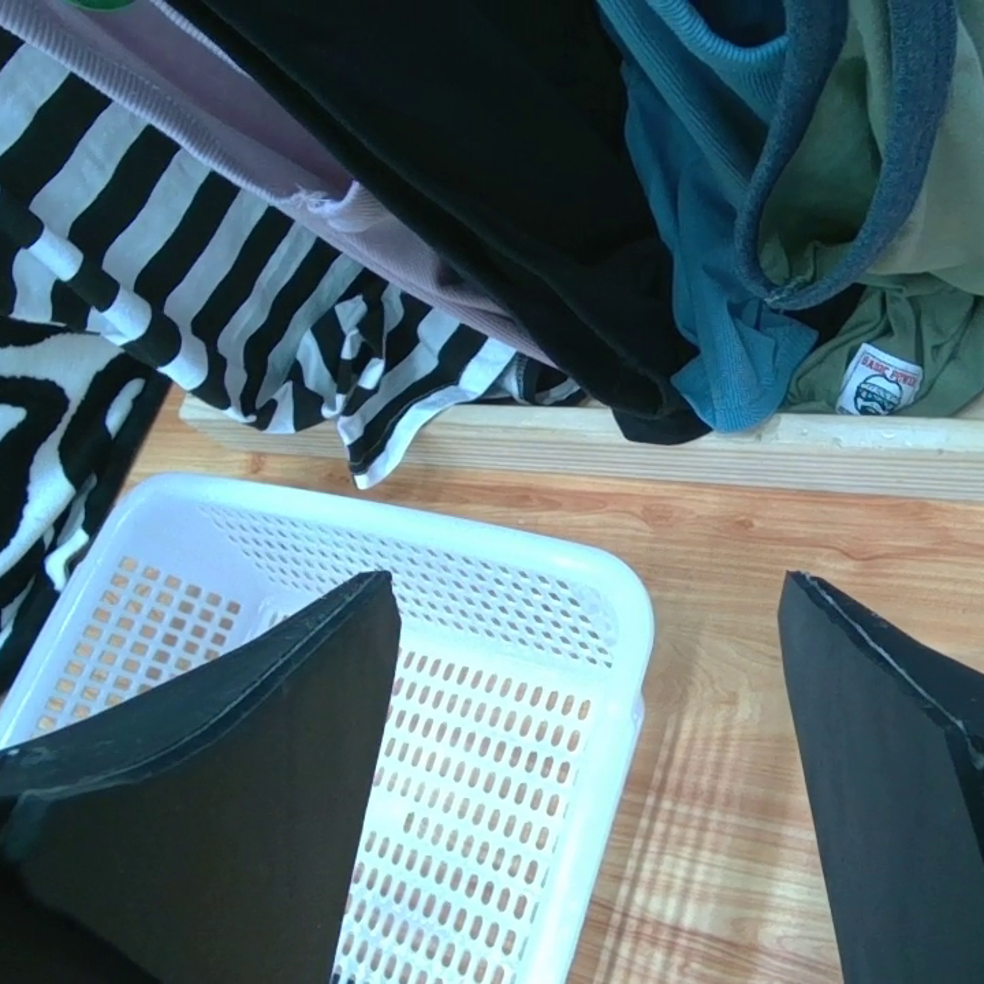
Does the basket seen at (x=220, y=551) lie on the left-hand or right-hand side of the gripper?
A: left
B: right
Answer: A
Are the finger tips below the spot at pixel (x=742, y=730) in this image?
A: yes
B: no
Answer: B
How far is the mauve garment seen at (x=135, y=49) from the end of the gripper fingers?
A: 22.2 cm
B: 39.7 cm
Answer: A
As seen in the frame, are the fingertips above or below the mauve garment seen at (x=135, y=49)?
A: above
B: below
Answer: B
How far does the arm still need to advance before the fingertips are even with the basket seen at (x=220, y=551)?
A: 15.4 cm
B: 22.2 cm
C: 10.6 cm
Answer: B
